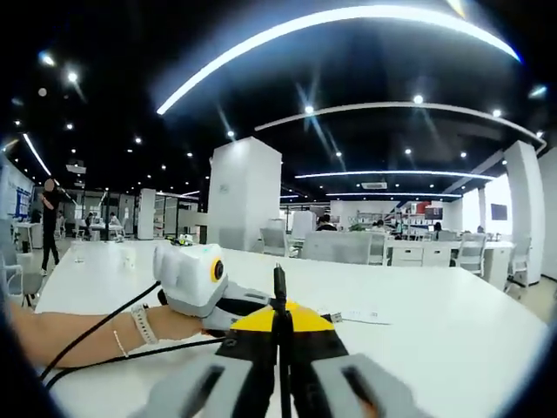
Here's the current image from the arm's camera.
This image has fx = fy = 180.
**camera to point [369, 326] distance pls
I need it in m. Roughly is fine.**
I'd estimate 0.3m.

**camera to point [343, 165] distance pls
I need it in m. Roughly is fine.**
I'd estimate 4.3m.

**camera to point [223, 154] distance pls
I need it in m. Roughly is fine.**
I'd estimate 3.2m.

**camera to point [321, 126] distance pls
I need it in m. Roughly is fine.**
I'd estimate 2.9m.

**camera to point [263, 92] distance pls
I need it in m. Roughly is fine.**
I'd estimate 2.1m.

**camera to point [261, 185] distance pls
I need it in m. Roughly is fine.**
I'd estimate 3.2m.

